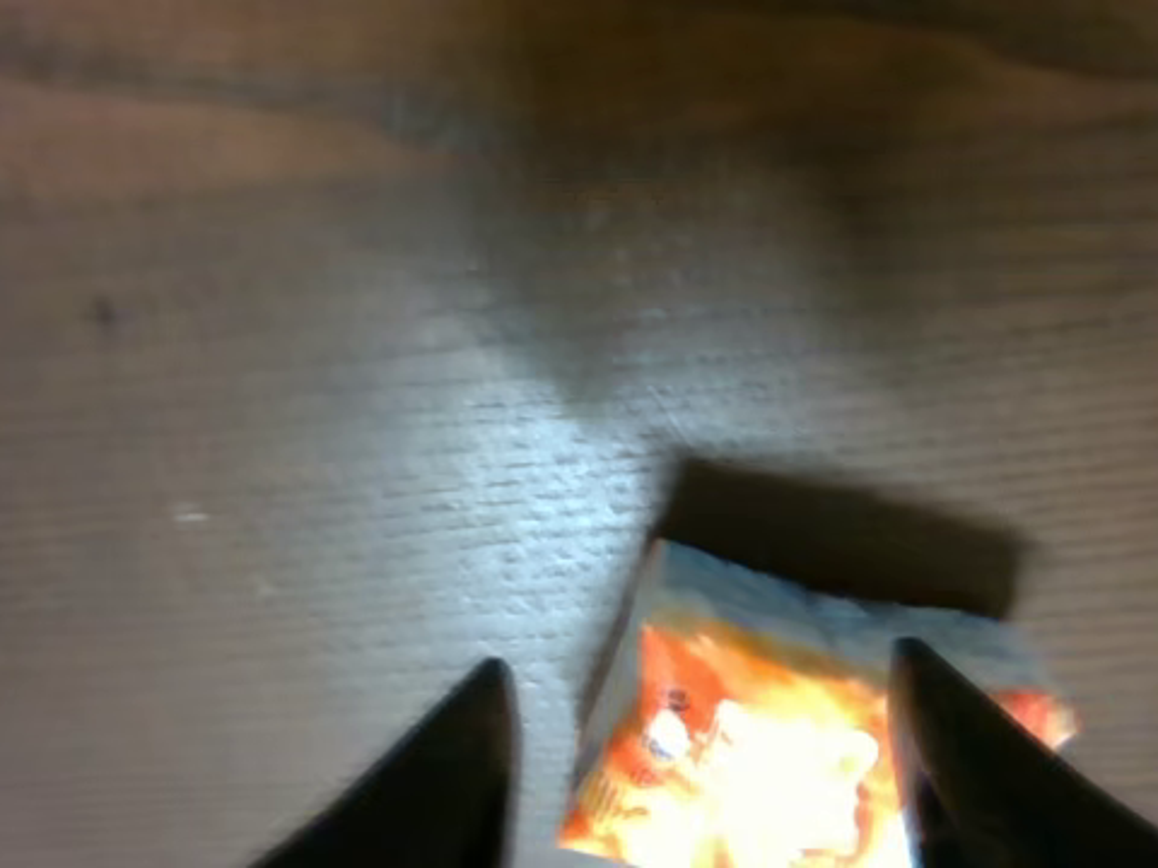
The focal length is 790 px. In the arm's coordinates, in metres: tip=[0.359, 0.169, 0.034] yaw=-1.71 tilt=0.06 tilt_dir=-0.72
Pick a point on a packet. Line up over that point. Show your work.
Packet: pixel (734, 758)
Where the gripper would land: (677, 602)
Offset right in the image ≈ 0.009 m
Offset up in the image ≈ -0.025 m
Image right, in the arm's axes = (cos(yaw), sin(yaw)) = (cos(-1.71), sin(-1.71)) = (-0.139, -0.990)
Image up, in the arm's axes = (-sin(yaw), cos(yaw)) = (0.990, -0.139)
Move = offset right × image right + offset up × image up = 0.009 × (-0.139, -0.990) + (-0.025) × (0.990, -0.139) = (-0.026, -0.005) m
Goal = tip + move = (0.359, 0.169) + (-0.026, -0.005) = (0.333, 0.164) m
Length of the move = √((-0.026)² + (-0.005)²) = 0.026 m
Lined up before moving (within 0.02 m)? 0.026 ≥ 0.02, so no
